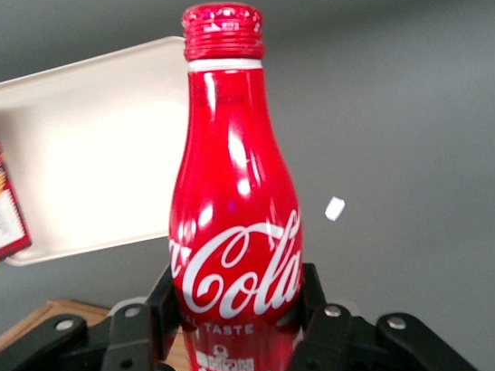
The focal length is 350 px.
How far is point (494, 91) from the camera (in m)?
0.456
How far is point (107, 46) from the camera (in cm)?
49.0
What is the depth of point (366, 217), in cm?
48.8
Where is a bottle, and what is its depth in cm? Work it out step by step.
Location: (235, 241)
Opposite edges: (175, 190), (293, 190)
Apparent size = 293 - 175 = 118 px
Physical size: about 3.9 cm
Depth = focal length * physical size / apparent size = 350 * 3.9 / 118 = 11.6 cm
